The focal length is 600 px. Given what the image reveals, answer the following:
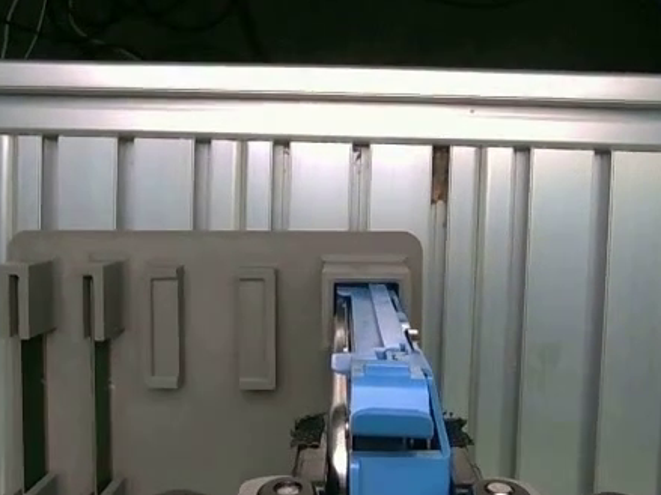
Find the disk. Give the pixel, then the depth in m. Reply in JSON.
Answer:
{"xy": [374, 318], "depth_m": 0.200}

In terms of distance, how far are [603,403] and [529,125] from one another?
145 mm

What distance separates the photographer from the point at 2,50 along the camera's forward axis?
1.16m

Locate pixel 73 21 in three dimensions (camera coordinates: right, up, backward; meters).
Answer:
(-0.506, 0.443, -1.141)

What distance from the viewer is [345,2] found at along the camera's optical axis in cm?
109.4

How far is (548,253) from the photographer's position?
29.6 centimetres

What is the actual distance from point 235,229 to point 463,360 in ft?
0.43

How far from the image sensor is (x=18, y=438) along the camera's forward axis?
0.30 m

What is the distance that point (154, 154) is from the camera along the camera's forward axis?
0.30 metres

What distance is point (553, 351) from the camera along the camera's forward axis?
301 mm

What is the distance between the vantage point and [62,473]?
1.004 feet

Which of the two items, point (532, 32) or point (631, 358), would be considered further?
point (532, 32)

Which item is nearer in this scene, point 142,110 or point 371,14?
point 142,110

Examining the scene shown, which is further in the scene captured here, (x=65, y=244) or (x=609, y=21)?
(x=609, y=21)

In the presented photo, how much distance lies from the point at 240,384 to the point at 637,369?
0.20m

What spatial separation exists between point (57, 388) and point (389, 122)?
21.3 cm

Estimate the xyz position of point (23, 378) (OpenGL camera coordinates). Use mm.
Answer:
(-149, -63, -292)

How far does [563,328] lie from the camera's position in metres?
0.30
